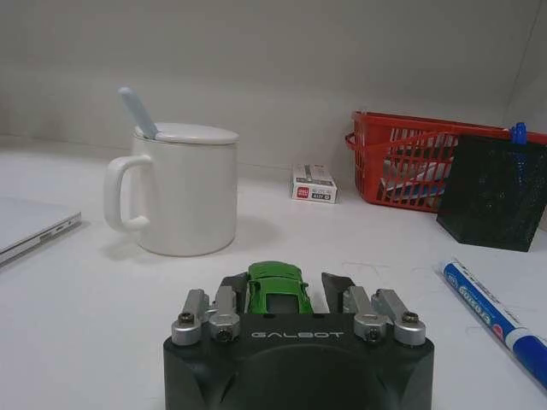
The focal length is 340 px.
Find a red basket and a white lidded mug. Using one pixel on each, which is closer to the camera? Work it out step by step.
Red basket: at (402, 163), depth ≈ 42.1 cm
White lidded mug: at (181, 189), depth ≈ 24.7 cm
Compare the depths: 24.7 < 42.1
Closer: white lidded mug
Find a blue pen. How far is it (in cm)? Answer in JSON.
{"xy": [492, 318], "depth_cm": 20.5}
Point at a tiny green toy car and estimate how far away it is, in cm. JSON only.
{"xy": [277, 288], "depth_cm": 19.4}
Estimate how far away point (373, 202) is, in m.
0.453
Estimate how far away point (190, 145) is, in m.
0.240
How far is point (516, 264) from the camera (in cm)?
31.5
